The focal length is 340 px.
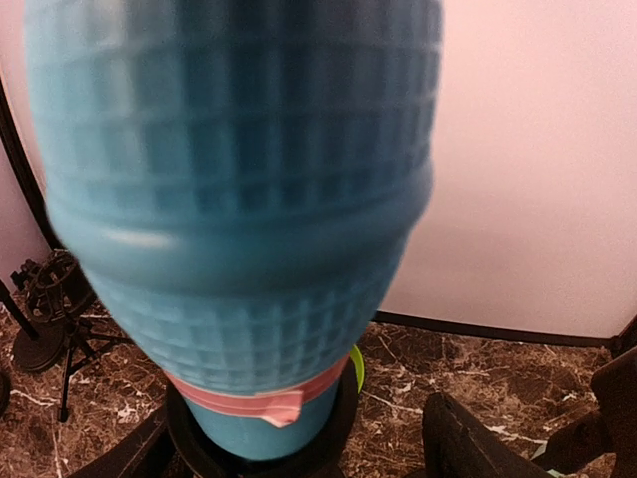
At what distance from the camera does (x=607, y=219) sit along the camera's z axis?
0.33 m

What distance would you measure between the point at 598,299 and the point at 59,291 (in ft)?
2.27

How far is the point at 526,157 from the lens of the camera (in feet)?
1.06

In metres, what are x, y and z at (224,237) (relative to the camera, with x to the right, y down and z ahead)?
(-0.011, 0.000, 0.040)

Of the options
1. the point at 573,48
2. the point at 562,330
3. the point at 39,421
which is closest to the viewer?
the point at 573,48

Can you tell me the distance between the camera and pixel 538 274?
1.341 feet

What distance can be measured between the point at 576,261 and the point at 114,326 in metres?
0.69

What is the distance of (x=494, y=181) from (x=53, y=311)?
47.0 cm

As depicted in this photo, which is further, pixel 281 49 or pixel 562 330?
pixel 562 330

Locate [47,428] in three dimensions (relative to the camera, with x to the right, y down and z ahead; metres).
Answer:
(-0.366, 0.258, 0.312)

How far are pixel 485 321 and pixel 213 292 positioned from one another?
0.53 meters

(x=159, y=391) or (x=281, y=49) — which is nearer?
(x=281, y=49)

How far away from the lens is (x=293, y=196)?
4.1 centimetres

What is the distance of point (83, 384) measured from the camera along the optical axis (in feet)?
1.23

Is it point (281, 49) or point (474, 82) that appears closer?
point (281, 49)

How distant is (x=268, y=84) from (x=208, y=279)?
0.02m

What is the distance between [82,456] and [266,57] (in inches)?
19.16

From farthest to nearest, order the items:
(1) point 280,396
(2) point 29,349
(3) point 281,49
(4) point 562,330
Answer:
(4) point 562,330
(2) point 29,349
(1) point 280,396
(3) point 281,49

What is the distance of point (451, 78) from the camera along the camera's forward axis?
0.30 meters

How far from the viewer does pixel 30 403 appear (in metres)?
0.33

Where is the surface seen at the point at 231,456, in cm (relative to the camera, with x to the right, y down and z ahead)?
(-1.8, 4.7, 6.2)

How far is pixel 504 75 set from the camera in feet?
0.91

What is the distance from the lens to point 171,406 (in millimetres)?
71
